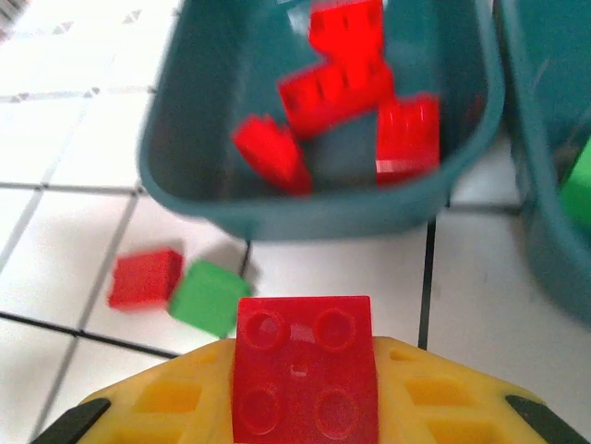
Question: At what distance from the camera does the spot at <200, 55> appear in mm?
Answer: Approx. 231 mm

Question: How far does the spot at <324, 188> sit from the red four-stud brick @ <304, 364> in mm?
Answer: Approx. 147 mm

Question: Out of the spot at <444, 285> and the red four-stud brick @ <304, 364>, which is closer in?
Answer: The red four-stud brick @ <304, 364>

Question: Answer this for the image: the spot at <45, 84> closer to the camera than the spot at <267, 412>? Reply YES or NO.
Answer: NO

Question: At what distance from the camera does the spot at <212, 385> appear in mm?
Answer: Approx. 69 mm

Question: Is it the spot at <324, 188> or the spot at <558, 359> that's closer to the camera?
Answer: The spot at <558, 359>

